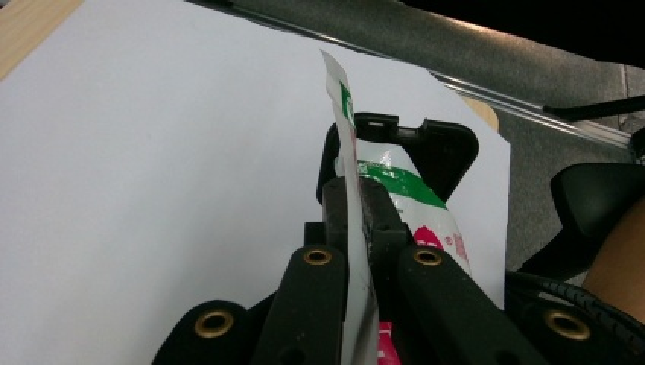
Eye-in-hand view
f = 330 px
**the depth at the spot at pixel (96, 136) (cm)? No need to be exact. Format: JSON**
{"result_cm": 30}

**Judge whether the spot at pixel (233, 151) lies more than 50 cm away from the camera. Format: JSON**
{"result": false}

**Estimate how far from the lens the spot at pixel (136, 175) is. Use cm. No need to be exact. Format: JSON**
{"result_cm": 29}

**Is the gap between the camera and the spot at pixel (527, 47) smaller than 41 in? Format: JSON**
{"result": false}

